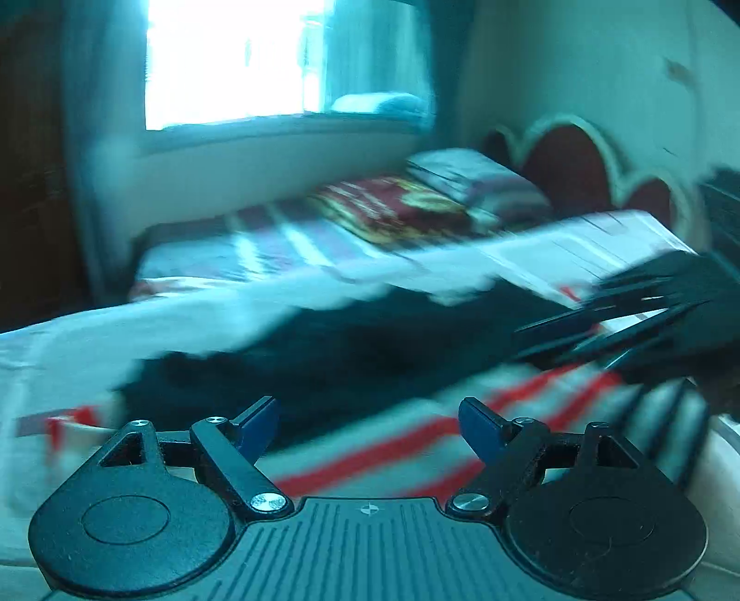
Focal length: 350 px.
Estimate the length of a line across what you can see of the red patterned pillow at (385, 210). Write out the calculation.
Actual span ≈ 55.0 cm
Edges: (328, 217), (457, 202)
Span in the image = √((457 - 328)² + (217 - 202)²) = 130 px
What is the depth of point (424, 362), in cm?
26.3
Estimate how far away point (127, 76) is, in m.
0.968
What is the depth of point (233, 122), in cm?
137.0
